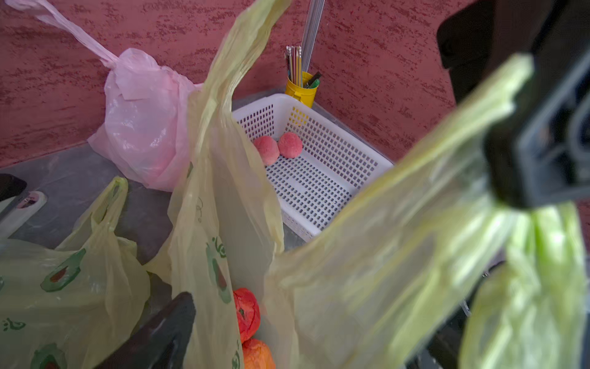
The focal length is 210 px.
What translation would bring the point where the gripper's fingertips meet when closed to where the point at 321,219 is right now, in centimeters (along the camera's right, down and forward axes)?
(6.2, 2.3, 35.9)

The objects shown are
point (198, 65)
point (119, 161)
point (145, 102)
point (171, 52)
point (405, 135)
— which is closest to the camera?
point (145, 102)

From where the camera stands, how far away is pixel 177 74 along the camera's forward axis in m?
0.36

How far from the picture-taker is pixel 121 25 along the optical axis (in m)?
0.38

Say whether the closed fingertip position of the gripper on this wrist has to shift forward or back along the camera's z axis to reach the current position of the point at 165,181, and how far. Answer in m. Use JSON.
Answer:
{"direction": "forward", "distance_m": 0.262}

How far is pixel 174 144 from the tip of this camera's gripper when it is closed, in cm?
35.0

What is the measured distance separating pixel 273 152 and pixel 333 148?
0.504ft

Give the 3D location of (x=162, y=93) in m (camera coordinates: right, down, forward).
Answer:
(-0.222, -0.142, 0.352)

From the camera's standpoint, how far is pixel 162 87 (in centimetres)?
35.1

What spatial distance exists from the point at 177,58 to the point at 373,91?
0.56m

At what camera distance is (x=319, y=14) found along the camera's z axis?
677 mm

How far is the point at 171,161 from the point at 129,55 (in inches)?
6.77

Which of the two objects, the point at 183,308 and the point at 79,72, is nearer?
the point at 183,308

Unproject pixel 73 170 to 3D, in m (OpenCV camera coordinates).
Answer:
(-0.421, -0.022, 0.398)

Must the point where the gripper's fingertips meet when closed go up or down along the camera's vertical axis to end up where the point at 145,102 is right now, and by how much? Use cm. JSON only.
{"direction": "up", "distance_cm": 17.6}

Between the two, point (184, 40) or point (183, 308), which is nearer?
point (183, 308)

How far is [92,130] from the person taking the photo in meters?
0.45

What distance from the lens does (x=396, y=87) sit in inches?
24.56

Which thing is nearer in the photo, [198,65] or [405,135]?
[198,65]

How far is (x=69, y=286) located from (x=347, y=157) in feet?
1.71

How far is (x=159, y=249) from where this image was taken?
0.35m

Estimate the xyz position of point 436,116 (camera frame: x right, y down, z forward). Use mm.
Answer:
(406, -176, 583)

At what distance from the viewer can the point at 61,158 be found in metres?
0.41

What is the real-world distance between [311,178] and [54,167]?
1.692ft

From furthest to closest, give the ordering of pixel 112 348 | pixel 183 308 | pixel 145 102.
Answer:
1. pixel 145 102
2. pixel 112 348
3. pixel 183 308

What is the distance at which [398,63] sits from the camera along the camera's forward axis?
595 millimetres

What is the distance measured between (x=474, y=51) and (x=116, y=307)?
1.310ft
